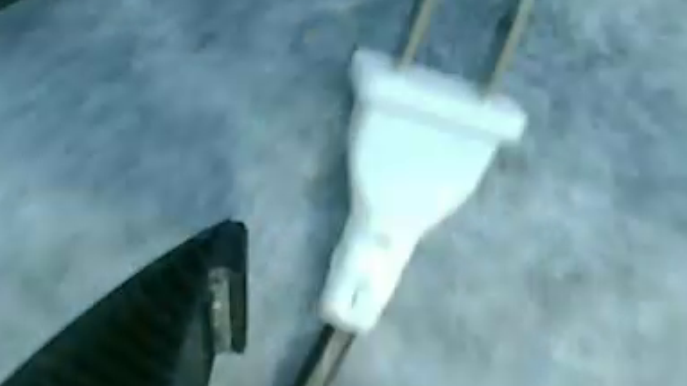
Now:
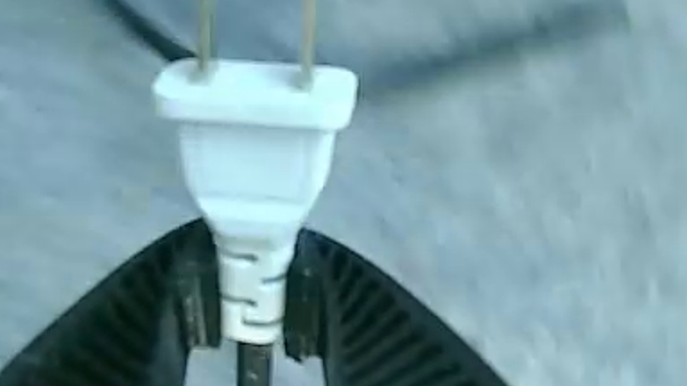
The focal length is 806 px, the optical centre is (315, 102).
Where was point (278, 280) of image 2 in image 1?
moved
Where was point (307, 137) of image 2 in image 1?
moved
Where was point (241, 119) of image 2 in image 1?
moved
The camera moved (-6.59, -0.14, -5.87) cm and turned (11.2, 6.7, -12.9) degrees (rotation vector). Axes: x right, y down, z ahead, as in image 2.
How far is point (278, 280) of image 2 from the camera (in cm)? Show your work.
In image 1: it moved, so can't triangulate
Depth ~ 11.7 cm
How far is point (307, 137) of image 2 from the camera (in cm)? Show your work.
In image 1: it moved, so can't triangulate
Depth ~ 10.2 cm
